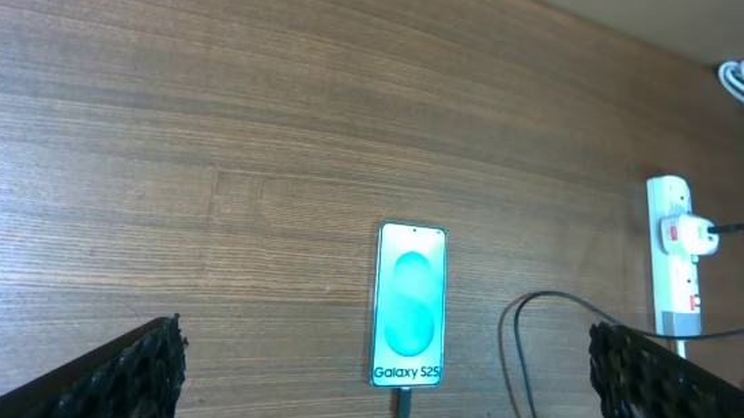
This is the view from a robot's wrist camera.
> Estimate the white plug's real width, not how big it looks in the image.
Options: 93 mm | 64 mm
64 mm
> How much length does the phone have?
Options: 56 mm | 144 mm | 35 mm | 90 mm
144 mm
> Please report the distance between the lens and the phone.
Options: 232 mm | 71 mm | 420 mm | 128 mm
420 mm
> Work out how far the white plug is from the camera's viewpoint.
Options: 791 mm | 522 mm
522 mm
> Tell me how far it is between the white plug at (x=687, y=240) and the phone at (x=412, y=244).
Options: 88 mm | 45 mm | 175 mm | 347 mm
347 mm
